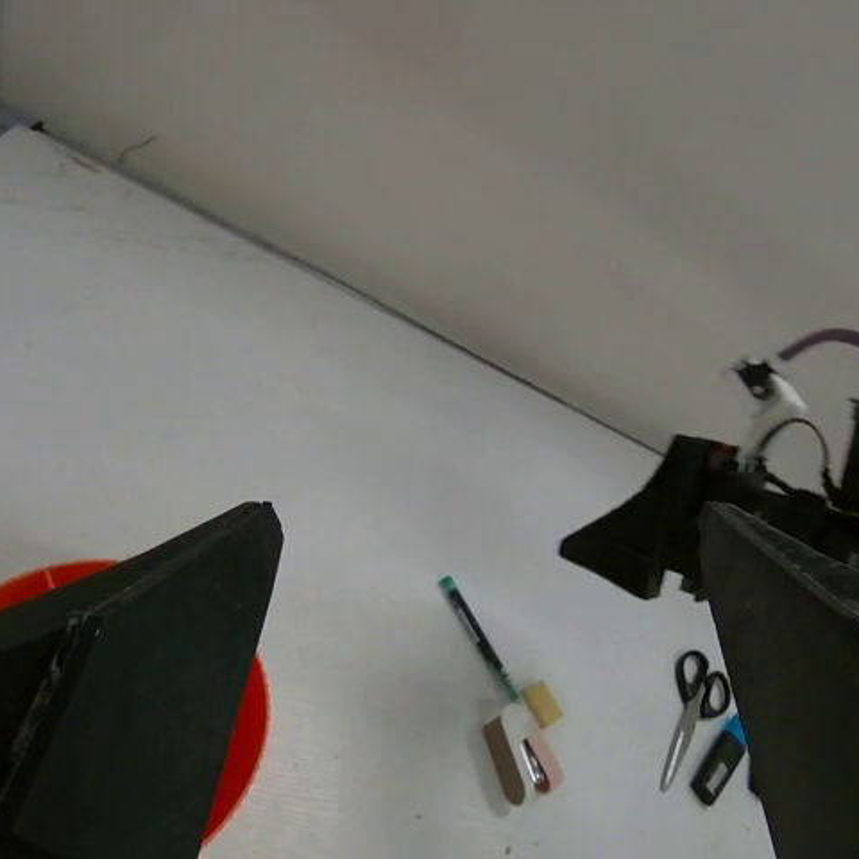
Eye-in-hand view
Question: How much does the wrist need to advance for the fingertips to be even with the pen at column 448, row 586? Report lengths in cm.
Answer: Roughly 18.4 cm ahead of the tips.

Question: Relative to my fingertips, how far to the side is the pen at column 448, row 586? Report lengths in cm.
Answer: It's 4.8 cm left.

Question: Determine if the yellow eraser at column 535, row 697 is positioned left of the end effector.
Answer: no

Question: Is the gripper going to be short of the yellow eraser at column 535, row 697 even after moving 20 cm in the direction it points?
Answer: no

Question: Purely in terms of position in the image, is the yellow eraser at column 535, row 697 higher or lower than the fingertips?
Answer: The yellow eraser at column 535, row 697 is lower in the image.

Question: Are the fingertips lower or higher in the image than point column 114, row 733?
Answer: The fingertips are higher in the image.

